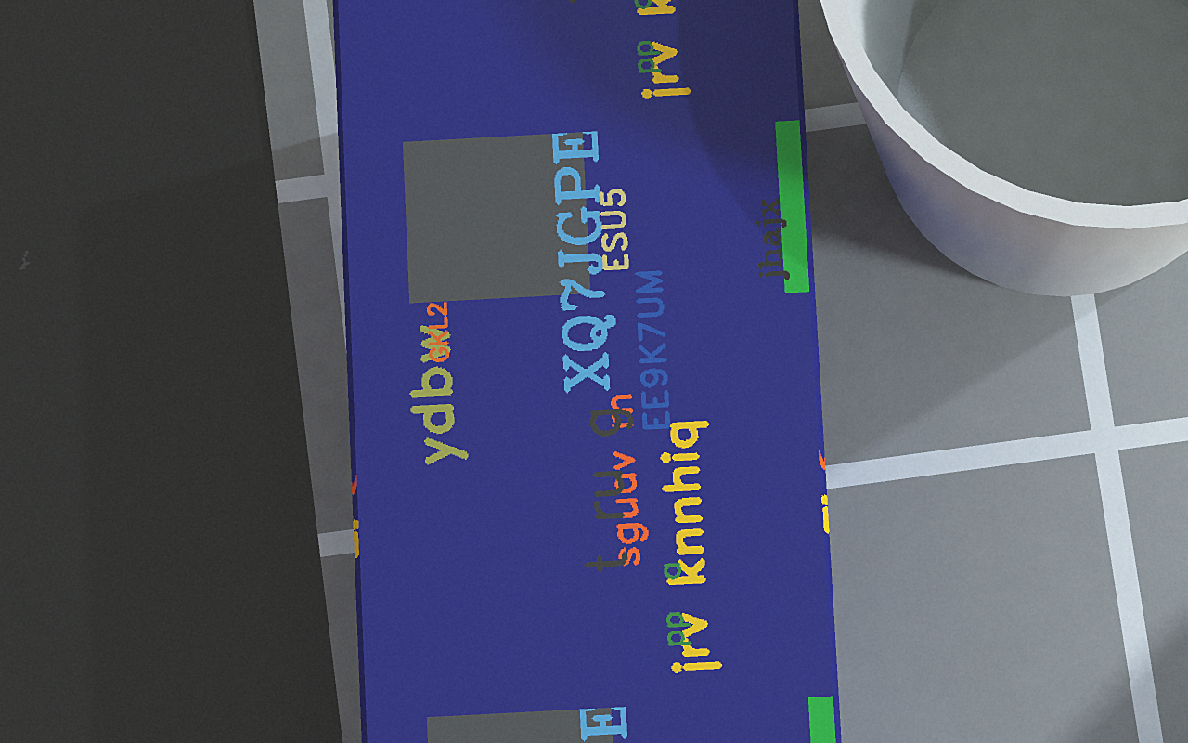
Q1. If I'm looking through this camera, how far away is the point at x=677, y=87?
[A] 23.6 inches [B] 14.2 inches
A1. A

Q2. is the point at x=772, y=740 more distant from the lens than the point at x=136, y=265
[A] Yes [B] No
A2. B

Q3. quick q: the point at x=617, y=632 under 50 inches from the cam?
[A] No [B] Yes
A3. B

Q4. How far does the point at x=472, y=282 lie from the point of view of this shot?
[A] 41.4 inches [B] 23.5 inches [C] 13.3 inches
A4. B

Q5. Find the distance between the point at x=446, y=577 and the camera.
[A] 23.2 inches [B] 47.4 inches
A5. A

